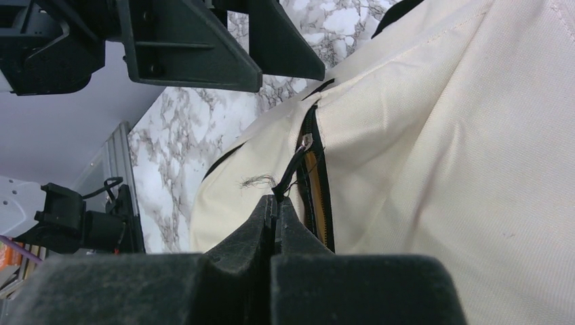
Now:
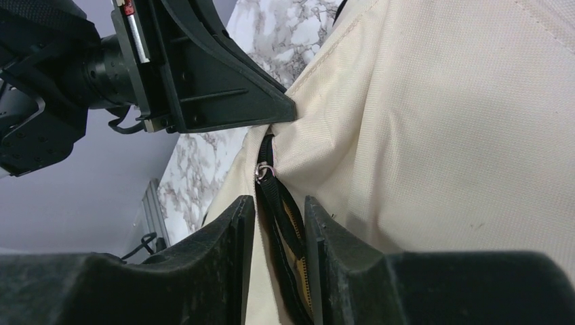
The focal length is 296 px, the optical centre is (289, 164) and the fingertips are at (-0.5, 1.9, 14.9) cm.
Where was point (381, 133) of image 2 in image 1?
[442, 138]
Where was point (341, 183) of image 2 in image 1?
[383, 171]
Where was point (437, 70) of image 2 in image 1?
[505, 100]
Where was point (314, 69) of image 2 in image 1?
[378, 66]
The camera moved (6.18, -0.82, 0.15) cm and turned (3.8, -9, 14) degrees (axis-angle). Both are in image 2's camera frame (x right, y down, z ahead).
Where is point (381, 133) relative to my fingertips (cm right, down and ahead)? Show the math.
Same point in image 1: (442, 138)
Lens distortion: small
With the camera's turn undone = (442, 138) rotated by (-3.8, 9, -14) degrees = (495, 110)
Shift in x = 495 - 381 = 114 px
Pixels from centre = 495 - 289 = 206 px
Depth = (focal length · move right - pixels from centre · move ahead) / shift = (296 · 6.18 - 206 · 0.15) / 114 = (1829.28 - 30.9) / 114 = 1798.38 / 114 = 15.8 cm
Right of the camera = (x - centre x) · depth / focal length = (381 - 289) · 15.8 / 296 = 4.9 cm
Down from the camera = (y - centre y) · depth / focal length = (133 - 164) · 15.8 / 296 = -1.7 cm
From the fingertips = (right, down, depth) - fingertips = (4.9, -1.7, 15.8) - (-0.5, 1.9, 14.9) = (5.4, -3.6, 0.9) cm
Would closing now pinch that exact spot? no
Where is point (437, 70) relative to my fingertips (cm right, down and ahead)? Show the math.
Same point in image 1: (505, 100)
Lens distortion: small
With the camera's turn undone = (505, 100) rotated by (-3.8, 9, -14) degrees = (557, 51)
Shift in x = 557 - 437 = 120 px
Pixels from centre = 557 - 289 = 268 px
Depth = (focal length · move right - pixels from centre · move ahead) / shift = (296 · 6.18 - 268 · 0.15) / 120 = (1829.28 - 40.2) / 120 = 1789.08 / 120 = 14.9 cm
Right of the camera = (x - centre x) · depth / focal length = (437 - 289) · 14.9 / 296 = 7.5 cm
Down from the camera = (y - centre y) · depth / focal length = (70 - 164) · 14.9 / 296 = -4.7 cm
From the fingertips = (right, down, depth) - fingertips = (7.5, -4.7, 14.9) - (-0.5, 1.9, 14.9) = (8.0, -6.6, 0.0) cm
Would closing now pinch that exact spot? no
